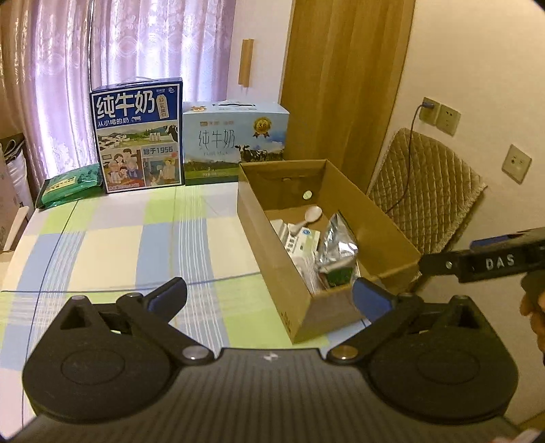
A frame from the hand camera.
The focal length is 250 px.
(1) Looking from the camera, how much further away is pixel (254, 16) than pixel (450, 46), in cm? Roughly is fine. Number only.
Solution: 28
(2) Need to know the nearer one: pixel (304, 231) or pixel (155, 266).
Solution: pixel (155, 266)
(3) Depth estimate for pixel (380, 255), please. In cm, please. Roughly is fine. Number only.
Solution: 45
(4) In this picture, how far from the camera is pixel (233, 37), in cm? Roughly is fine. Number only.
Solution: 114
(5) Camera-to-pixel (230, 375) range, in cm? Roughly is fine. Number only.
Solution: 5
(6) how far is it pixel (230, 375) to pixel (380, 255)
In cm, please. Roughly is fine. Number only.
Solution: 45
